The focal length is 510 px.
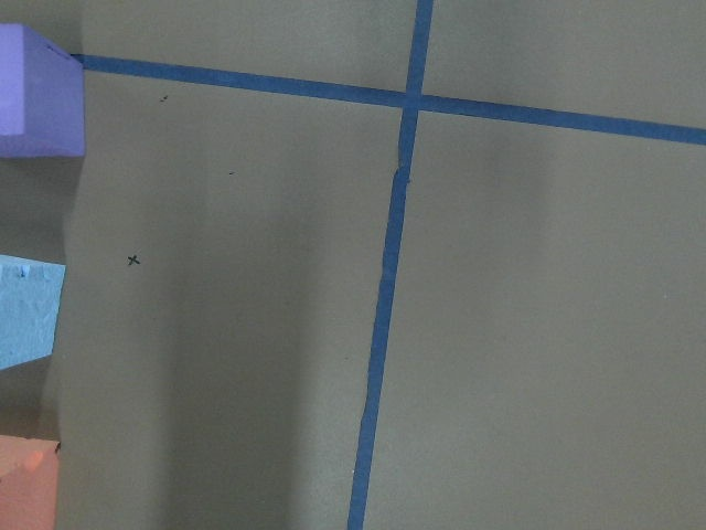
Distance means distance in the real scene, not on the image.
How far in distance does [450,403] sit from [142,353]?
202 mm

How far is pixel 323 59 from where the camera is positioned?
0.33m

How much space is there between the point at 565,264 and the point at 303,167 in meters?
0.18

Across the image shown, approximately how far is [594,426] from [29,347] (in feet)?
1.16

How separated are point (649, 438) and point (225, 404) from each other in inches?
10.78

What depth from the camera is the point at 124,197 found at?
0.33m

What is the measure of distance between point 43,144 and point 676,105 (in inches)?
15.23

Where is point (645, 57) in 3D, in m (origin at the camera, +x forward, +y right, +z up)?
(0.324, 0.186, 0.131)

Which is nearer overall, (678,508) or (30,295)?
(30,295)

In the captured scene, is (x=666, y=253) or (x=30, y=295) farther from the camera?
(x=666, y=253)

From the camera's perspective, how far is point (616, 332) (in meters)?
0.33

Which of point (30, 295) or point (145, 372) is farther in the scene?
point (145, 372)

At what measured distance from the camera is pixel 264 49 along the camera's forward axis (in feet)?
1.08

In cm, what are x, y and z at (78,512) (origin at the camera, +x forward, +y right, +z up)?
(33.4, -18.1, -16.4)

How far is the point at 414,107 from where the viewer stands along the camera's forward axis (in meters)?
0.33

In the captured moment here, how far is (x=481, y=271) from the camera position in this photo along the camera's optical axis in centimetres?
32.7

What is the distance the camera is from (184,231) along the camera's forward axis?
0.33 meters

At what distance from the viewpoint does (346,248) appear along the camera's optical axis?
32.9 cm

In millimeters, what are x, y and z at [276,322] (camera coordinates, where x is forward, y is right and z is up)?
(330, -51, -39)

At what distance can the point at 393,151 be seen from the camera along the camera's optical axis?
32.7 cm

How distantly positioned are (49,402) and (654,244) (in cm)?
40.5
